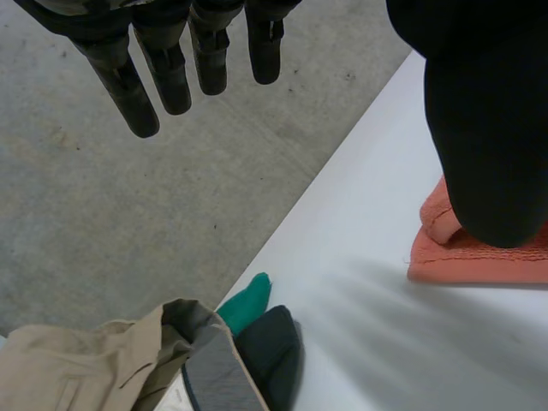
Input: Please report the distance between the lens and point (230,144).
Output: Approximately 0.653m.
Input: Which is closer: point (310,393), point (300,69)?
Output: Looks like point (310,393).
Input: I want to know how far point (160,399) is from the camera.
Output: Roughly 0.289m.
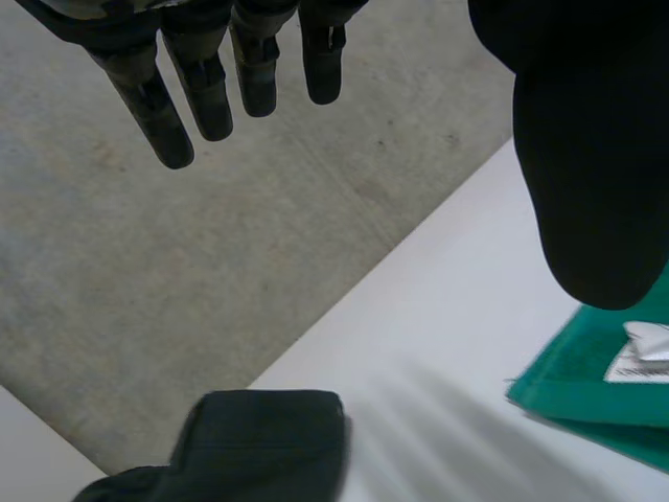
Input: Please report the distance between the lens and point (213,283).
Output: Approximately 0.643m.
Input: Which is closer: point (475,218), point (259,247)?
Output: Looks like point (475,218).
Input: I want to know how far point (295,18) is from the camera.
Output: Roughly 0.658m.
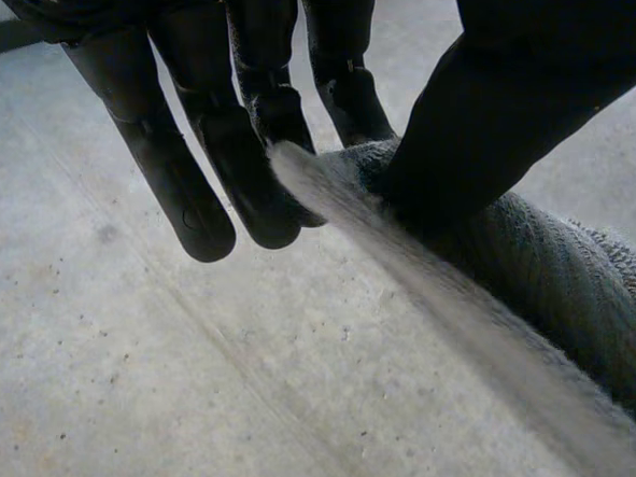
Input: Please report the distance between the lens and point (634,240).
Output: Approximately 1.008m.
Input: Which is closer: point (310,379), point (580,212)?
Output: Looks like point (310,379).
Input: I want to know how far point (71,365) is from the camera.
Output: Roughly 0.703m.
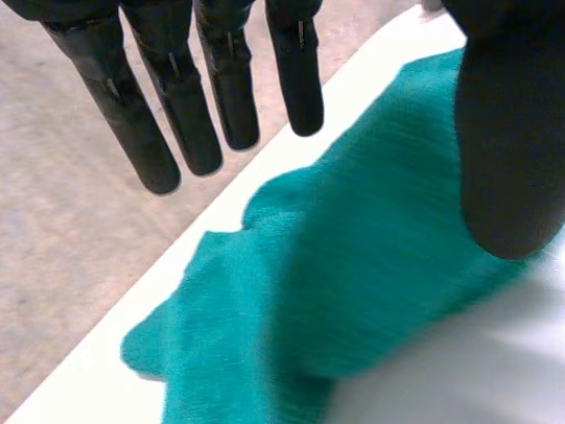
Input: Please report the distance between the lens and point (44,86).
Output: Approximately 0.599m.
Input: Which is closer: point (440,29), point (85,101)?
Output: Looks like point (440,29).
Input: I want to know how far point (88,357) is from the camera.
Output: Roughly 0.504m.
